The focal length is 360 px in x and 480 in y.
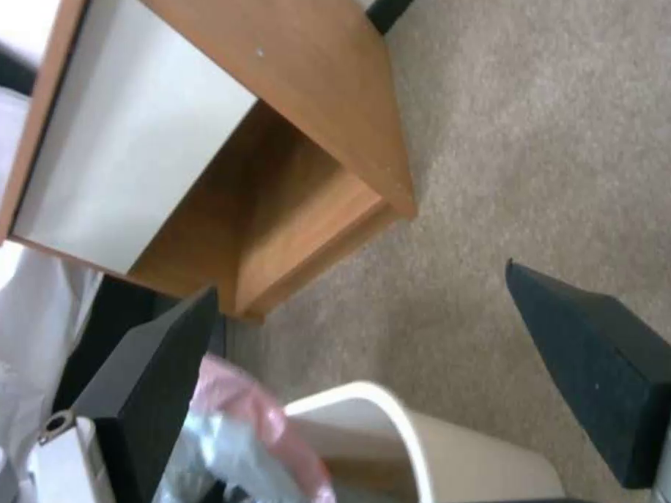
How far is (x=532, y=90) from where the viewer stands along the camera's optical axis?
45.6cm

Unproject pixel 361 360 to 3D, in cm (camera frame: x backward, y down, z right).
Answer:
(-55.4, 12.7, 4.0)

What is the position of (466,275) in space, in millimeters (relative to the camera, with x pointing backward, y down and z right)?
(-468, 24, 173)

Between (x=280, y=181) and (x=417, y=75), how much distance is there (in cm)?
29.7

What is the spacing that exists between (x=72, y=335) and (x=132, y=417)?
61.3 centimetres

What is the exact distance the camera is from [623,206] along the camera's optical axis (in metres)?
0.364

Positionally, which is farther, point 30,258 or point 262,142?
point 262,142

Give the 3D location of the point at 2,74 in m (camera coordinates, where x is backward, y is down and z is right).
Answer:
(-0.645, -0.245, -0.614)

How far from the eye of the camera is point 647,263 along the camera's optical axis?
0.340m

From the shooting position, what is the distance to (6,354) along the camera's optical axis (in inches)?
19.32

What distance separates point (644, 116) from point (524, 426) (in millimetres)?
275

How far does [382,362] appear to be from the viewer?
528 millimetres

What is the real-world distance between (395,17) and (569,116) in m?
0.360

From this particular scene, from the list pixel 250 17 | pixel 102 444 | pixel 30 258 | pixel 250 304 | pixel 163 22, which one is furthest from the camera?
pixel 250 304

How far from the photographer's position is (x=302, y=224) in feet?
2.078

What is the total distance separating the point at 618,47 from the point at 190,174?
1.666 ft

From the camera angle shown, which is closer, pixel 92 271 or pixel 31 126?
pixel 31 126

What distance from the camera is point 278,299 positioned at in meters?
0.723

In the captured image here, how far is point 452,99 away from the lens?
1.779 ft

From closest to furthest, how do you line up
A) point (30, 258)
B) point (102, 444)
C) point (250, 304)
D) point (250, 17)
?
point (102, 444), point (250, 17), point (30, 258), point (250, 304)

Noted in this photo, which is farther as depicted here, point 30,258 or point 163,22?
point 30,258

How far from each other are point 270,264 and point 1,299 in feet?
1.306

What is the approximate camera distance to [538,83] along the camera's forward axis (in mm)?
452
